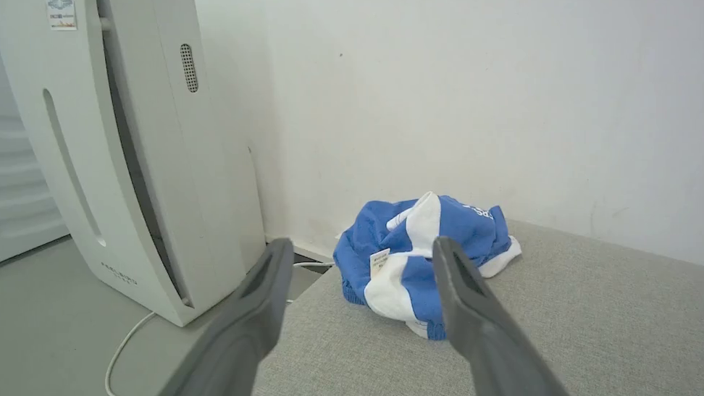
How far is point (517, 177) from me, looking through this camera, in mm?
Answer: 642 mm
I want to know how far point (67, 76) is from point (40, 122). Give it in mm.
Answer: 201 mm
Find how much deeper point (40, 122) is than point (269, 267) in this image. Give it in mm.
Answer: 636 mm
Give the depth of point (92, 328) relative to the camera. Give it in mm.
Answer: 846 mm
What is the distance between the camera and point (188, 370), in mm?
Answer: 64 mm
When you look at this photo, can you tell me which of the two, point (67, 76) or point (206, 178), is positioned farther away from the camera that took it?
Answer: Point (206, 178)
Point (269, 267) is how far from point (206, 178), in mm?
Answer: 748 mm
